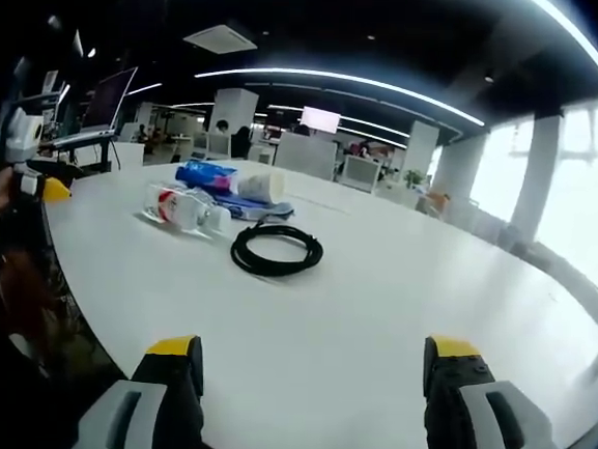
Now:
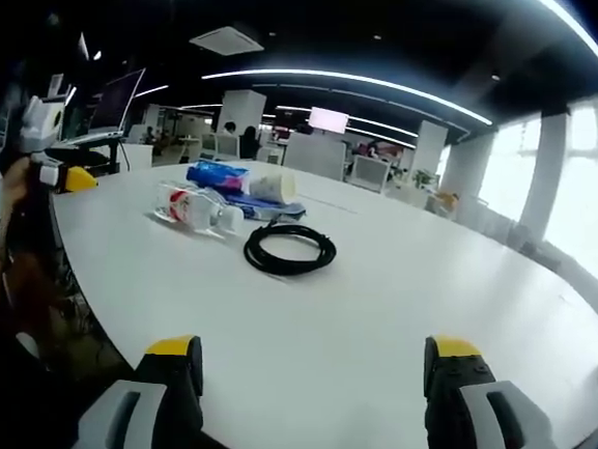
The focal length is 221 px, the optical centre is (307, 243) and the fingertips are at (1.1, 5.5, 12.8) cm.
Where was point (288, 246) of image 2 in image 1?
[275, 246]
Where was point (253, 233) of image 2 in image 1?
[240, 234]
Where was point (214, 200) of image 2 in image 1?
[201, 200]
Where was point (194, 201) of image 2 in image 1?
[181, 202]
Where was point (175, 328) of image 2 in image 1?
[165, 328]
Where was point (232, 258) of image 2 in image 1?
[219, 259]
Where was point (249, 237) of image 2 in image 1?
[236, 238]
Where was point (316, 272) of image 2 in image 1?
[304, 272]
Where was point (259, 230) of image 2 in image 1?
[246, 231]
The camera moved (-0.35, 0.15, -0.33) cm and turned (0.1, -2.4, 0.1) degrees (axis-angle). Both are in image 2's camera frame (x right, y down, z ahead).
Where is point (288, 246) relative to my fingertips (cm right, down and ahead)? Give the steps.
Match in image 1: (275, 246)
Lens distortion: small
With the camera's turn undone = (275, 246) rotated by (-0.1, 2.4, -0.1) degrees = (284, 246)
Shift in x = 284 - 288 = -4 px, too small to triangulate
Depth: about 31.9 cm
Right of the camera = (x - centre x) * depth / focal length = (288 - 307) * 31.9 / 221 = -2.7 cm
Down from the camera = (y - centre y) * depth / focal length = (246 - 243) * 31.9 / 221 = 0.4 cm
Offset = (right, down, depth) - fingertips = (-2.7, 0.4, 31.9) - (1.1, 5.5, 12.8) = (-3.8, -5.1, 19.1) cm
If I closed now, would that point be between the fingertips? no
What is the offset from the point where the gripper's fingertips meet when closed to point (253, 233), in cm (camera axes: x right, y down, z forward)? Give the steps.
Match in image 1: (240, 234)
Lens distortion: small
With the camera's turn undone = (240, 234) rotated by (-0.1, 2.4, -0.1) degrees = (250, 235)
Shift in x = 250 - 253 = -3 px, too small to triangulate
Depth: about 29.4 cm
Right of the camera: about -7.4 cm
Down from the camera: about -1.3 cm
Offset = (right, down, depth) - fingertips = (-7.4, -1.3, 29.4) - (1.1, 5.5, 12.8) = (-8.5, -6.8, 16.6) cm
If I closed now, would that point be between the fingertips? no
